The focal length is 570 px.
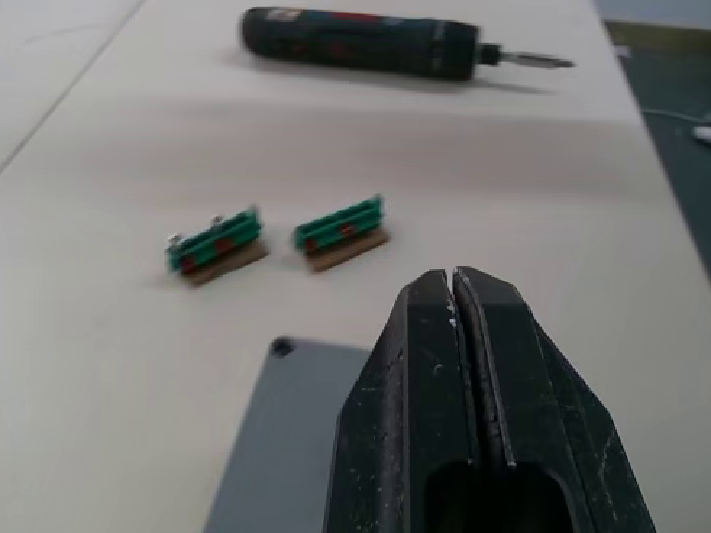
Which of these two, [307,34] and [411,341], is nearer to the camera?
[411,341]

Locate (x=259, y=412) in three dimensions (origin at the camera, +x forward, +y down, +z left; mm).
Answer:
(177, 44, 29)

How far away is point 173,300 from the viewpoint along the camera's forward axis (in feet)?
0.902

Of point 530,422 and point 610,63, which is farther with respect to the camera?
point 610,63

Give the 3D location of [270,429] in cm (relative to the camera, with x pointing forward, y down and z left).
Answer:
(17.3, 4.8, 2.5)

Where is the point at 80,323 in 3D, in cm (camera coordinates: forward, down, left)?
(26.7, 2.6, 12.4)

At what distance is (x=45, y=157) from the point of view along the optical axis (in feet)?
1.146

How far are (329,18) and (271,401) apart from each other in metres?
0.312

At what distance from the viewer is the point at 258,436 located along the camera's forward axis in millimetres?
171

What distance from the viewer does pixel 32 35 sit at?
1.494 ft

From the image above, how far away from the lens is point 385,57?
393mm

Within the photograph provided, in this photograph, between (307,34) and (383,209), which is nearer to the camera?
(383,209)

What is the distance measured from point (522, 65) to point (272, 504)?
1.198 feet

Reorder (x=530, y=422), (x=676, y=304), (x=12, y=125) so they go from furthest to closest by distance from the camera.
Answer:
(x=12, y=125)
(x=676, y=304)
(x=530, y=422)

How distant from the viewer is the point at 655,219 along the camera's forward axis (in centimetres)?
30.9

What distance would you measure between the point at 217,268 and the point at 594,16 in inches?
15.85

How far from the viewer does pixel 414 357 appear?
0.224ft

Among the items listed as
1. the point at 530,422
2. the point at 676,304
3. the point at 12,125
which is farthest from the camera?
the point at 12,125

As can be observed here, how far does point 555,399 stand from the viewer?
64 millimetres

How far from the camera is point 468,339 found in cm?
7.5

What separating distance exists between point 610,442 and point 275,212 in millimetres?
265
